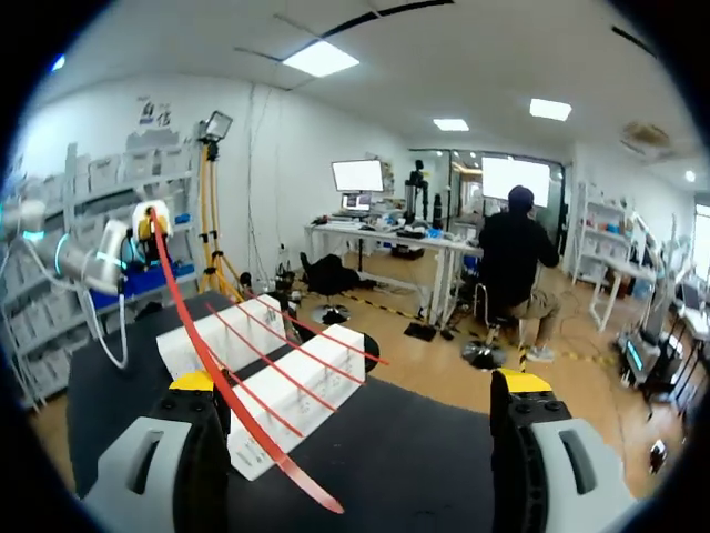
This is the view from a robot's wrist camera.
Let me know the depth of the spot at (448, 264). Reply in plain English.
The camera depth at the spot at (448, 264) is 1.77 m.

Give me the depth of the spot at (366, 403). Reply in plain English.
The spot at (366, 403) is at a depth of 0.35 m.

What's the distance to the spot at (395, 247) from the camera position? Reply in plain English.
Looking through the camera, the spot at (395, 247) is about 4.07 m away.

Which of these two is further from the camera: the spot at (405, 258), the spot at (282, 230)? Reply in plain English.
Given the spot at (405, 258) and the spot at (282, 230), the farther one from the lens is the spot at (405, 258).

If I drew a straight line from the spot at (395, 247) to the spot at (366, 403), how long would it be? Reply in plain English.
Between the spot at (395, 247) and the spot at (366, 403), the distance is 3.82 m.

